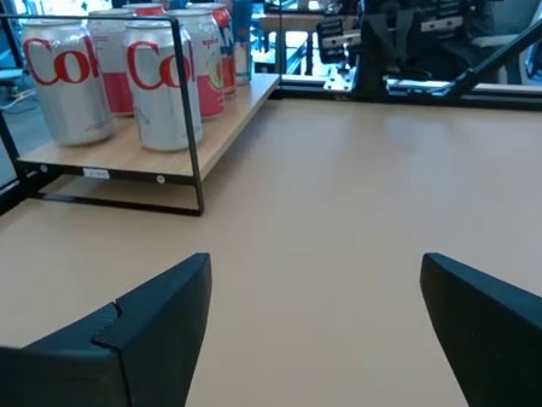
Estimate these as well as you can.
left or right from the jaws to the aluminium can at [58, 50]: Left
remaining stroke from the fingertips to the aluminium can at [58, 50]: 11.7 inches
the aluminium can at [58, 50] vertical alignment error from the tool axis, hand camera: 2.6 inches up
